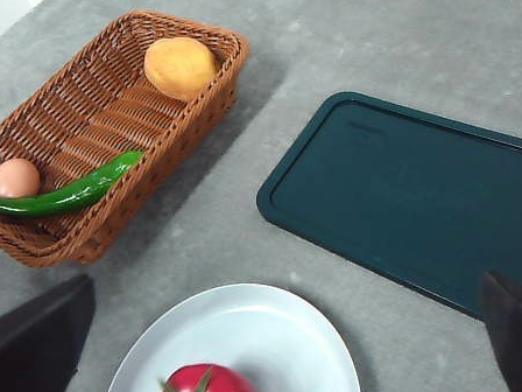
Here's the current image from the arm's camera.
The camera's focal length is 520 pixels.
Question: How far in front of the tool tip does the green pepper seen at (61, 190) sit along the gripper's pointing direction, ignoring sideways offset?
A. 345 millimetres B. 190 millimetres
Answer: A. 345 millimetres

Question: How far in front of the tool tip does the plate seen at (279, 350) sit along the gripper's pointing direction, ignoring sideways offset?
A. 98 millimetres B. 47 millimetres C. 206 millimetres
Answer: C. 206 millimetres

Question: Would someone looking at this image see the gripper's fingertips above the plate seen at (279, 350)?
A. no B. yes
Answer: B. yes

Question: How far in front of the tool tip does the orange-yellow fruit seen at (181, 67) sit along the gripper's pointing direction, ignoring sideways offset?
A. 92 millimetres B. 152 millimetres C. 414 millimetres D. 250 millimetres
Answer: C. 414 millimetres

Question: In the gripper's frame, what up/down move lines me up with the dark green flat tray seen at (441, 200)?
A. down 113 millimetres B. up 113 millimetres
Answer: A. down 113 millimetres

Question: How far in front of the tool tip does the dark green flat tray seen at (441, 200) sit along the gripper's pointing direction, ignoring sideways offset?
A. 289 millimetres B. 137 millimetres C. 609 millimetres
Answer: A. 289 millimetres

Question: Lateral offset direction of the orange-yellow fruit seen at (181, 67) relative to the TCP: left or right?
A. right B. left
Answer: B. left

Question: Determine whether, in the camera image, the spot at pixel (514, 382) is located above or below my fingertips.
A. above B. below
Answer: B. below

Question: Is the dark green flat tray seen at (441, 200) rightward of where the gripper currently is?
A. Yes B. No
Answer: A. Yes

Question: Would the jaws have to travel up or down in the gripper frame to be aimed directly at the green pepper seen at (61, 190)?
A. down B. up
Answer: A. down

